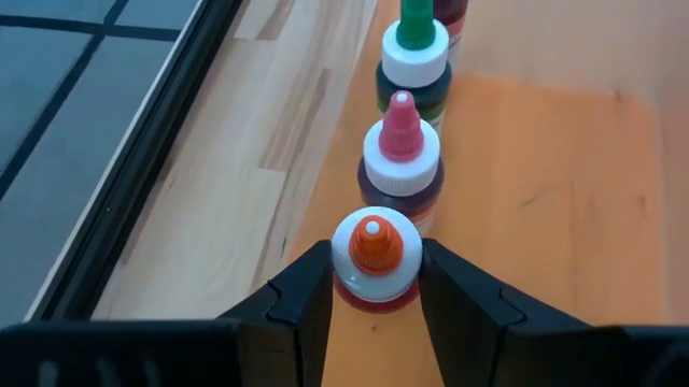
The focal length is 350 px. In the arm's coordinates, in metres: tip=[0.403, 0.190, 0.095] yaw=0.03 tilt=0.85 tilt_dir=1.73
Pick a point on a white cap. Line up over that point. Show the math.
White cap: at (370, 282)
Going straight down, the gripper lands at: (379, 257)
Gap right in the image ≈ -0.001 m
Gap up in the image ≈ -0.010 m
Image right, in the arm's axes = (cos(yaw), sin(yaw)) = (cos(0.03), sin(0.03)) = (1.000, 0.030)
Image up, in the arm's axes = (-sin(yaw), cos(yaw)) = (-0.030, 1.000)
Move = gap right × image right + gap up × image up = -0.001 × (1.000, 0.030) + (-0.010) × (-0.030, 1.000) = (-0.001, -0.010) m
New position = tip + move = (0.403, 0.190) + (-0.001, -0.010) = (0.402, 0.180) m
Distance to move = √((-0.001)² + (-0.010)²) = 0.010 m
Lined up before moving (within 0.02 m)? 0.010 < 0.02, so yes
